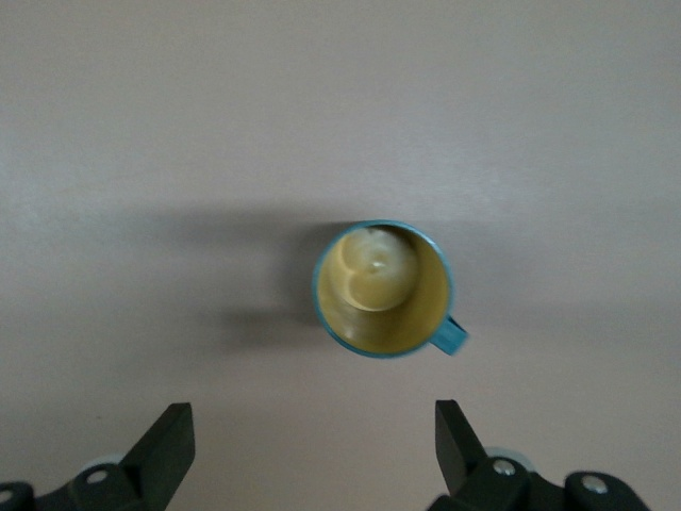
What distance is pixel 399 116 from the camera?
1.046 ft

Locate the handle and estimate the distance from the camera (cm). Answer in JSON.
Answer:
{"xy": [452, 335], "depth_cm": 26.6}

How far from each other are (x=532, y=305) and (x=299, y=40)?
278 millimetres

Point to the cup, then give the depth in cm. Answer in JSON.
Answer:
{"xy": [383, 289], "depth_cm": 33.4}

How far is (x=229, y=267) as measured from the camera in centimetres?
33.7

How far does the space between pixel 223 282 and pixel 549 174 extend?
274mm

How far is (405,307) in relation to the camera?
326mm

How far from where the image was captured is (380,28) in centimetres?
31.1

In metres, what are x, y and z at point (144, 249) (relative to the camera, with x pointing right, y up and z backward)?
(-0.164, 0.006, -0.337)

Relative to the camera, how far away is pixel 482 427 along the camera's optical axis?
0.347m

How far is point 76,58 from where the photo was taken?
0.321 meters

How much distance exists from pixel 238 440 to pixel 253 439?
0.013 meters

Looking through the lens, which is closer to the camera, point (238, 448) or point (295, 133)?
point (295, 133)

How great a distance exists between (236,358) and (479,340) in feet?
0.665

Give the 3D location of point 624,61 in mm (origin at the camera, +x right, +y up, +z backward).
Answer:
(212, 148, -308)

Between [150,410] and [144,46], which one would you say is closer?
[144,46]

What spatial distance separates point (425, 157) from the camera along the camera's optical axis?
1.055ft

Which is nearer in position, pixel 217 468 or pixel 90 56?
pixel 90 56

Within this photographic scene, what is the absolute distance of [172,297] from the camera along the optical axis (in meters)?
0.342
